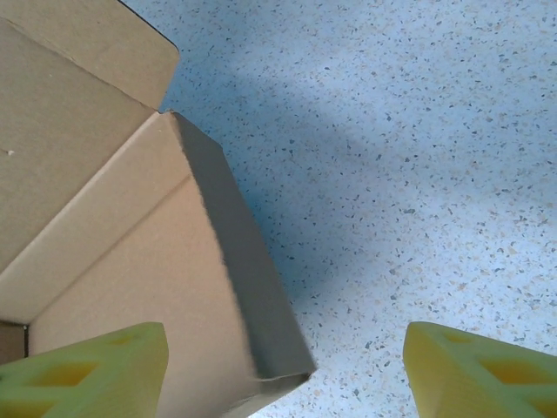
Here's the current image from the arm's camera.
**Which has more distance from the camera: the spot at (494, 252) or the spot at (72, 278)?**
the spot at (72, 278)

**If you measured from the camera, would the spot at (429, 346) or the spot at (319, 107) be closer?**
the spot at (429, 346)

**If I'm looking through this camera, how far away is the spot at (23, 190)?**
about 0.232 m

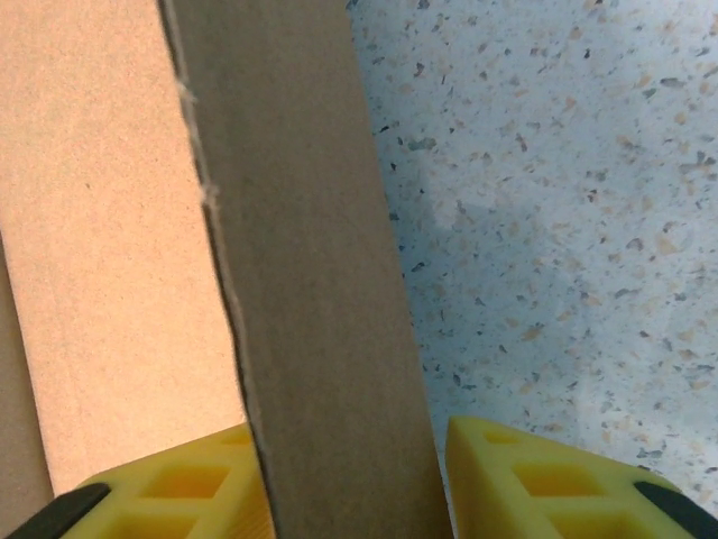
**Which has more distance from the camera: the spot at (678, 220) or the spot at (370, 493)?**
the spot at (678, 220)

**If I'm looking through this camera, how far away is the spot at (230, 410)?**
about 0.134 m

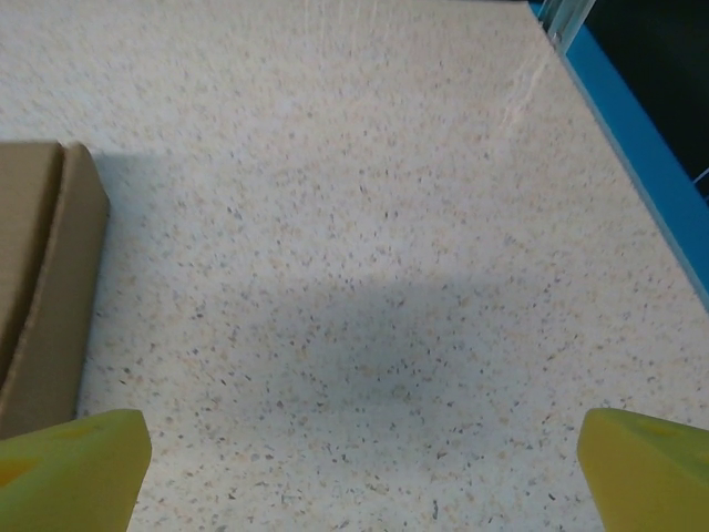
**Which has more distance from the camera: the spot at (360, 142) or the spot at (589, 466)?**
the spot at (360, 142)

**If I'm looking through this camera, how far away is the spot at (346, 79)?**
about 0.352 m

